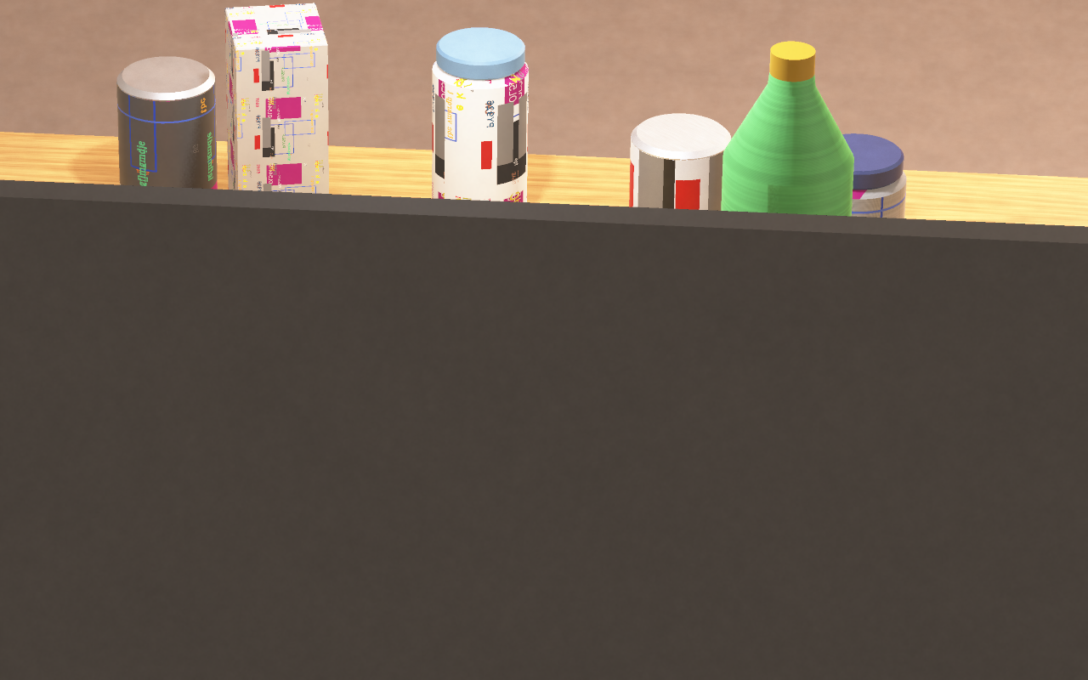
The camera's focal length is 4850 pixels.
Operator: So how far away from us is the point at [482, 439] in this picture? [m]
Robot: 2.57 metres
Operator: How much is the distance from the jar located at [479, 116] to the can located at [167, 123]? [m]
Robot: 0.23 metres
Operator: Which object, the point at [985, 325] or the box located at [277, 99], has more distance to the camera?
Robot: the box located at [277, 99]
Operator: More than 2 metres between the camera and the jar located at [479, 116]?
Robot: yes
Operator: Between the point at [503, 158] and the point at [193, 40], which is nearer the lens?
Robot: the point at [503, 158]
Operator: How far is the point at [326, 100] located from the box located at [277, 99]? [m]
Robot: 0.04 metres
